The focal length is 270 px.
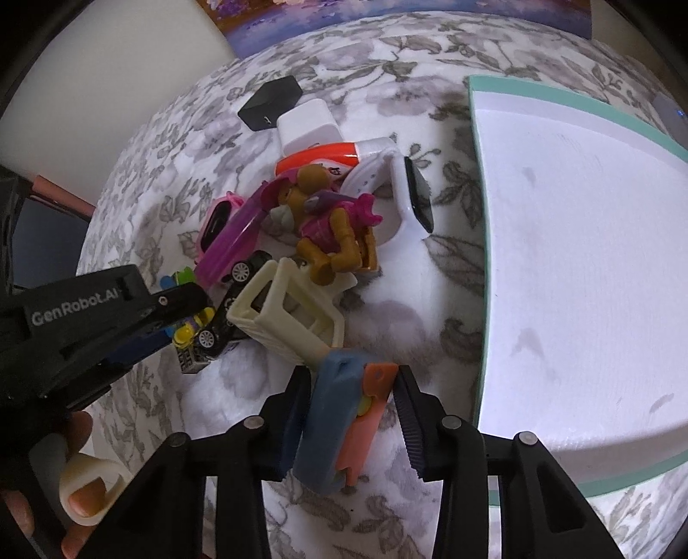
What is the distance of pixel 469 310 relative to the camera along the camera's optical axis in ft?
0.391

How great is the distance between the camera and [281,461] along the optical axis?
0.202 ft

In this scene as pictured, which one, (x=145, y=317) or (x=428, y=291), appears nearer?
(x=145, y=317)

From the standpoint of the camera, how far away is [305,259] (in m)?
0.116

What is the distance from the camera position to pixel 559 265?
103 millimetres

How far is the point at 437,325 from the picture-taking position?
4.85 inches

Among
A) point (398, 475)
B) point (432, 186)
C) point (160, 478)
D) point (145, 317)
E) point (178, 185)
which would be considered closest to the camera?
point (160, 478)

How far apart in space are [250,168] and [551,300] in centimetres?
23.0

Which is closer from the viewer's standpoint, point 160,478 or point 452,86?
point 160,478

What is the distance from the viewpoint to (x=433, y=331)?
0.404 ft

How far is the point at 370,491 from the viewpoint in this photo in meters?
0.116

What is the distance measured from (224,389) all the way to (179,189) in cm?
22.2

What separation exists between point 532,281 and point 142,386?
32.5 centimetres

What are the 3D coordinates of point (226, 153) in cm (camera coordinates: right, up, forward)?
(-12.0, 14.7, 21.0)

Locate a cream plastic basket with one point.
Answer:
[288,310]

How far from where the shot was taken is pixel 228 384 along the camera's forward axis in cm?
15.8

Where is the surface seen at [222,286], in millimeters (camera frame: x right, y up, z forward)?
(-88, 11, 170)

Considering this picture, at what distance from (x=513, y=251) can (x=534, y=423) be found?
0.284 ft
